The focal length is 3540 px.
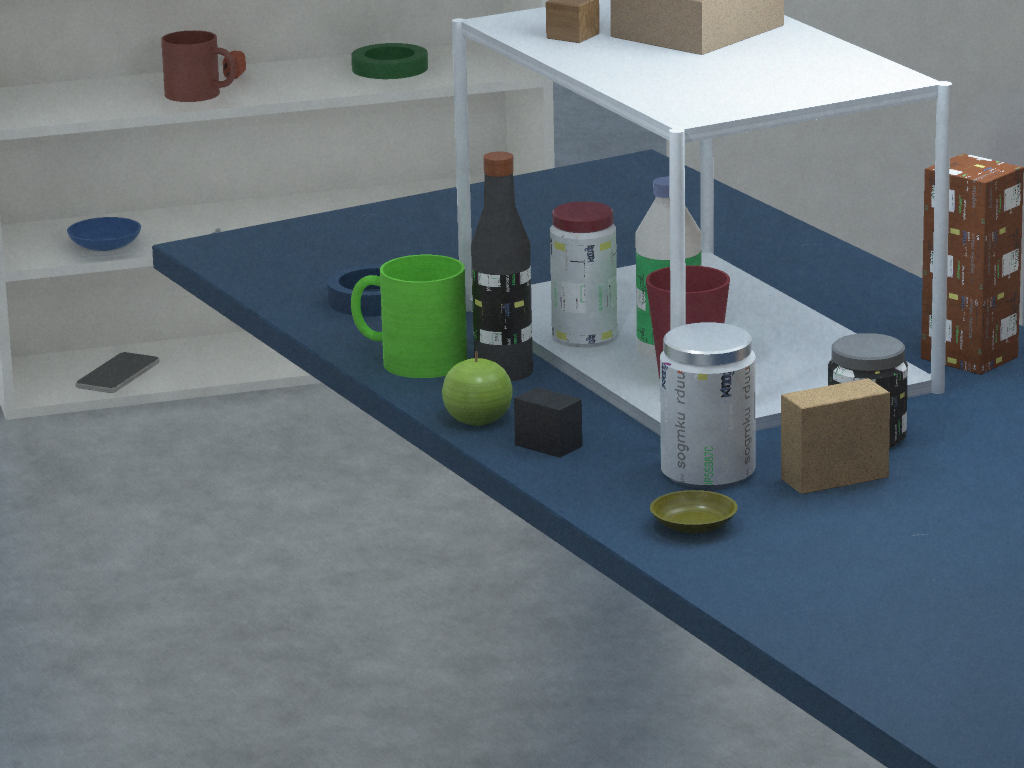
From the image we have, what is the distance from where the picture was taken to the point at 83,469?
5.046m

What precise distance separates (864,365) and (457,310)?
461 millimetres

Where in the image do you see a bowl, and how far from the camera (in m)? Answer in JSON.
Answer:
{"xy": [693, 510], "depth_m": 3.267}

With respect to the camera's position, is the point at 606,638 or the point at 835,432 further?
the point at 606,638

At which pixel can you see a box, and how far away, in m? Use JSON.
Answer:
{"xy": [977, 263], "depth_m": 3.548}

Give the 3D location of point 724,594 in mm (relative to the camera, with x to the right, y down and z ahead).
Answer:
(186, 185, 3102)

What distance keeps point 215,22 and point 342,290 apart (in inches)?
64.07

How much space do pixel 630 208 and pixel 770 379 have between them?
0.612 meters

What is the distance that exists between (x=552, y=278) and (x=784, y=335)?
249 mm

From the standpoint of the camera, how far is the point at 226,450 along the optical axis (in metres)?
5.102

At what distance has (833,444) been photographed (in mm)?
3303

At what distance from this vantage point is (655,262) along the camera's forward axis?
3.574 meters

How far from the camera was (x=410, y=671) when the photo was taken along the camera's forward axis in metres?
4.403

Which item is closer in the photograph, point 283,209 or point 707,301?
point 707,301

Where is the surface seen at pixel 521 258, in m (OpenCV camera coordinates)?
(0.010, -0.126, 3.561)

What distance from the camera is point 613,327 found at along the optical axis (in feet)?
11.986

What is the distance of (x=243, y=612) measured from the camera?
15.020ft

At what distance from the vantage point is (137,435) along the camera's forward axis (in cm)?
516.4

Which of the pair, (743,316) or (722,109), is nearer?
(722,109)
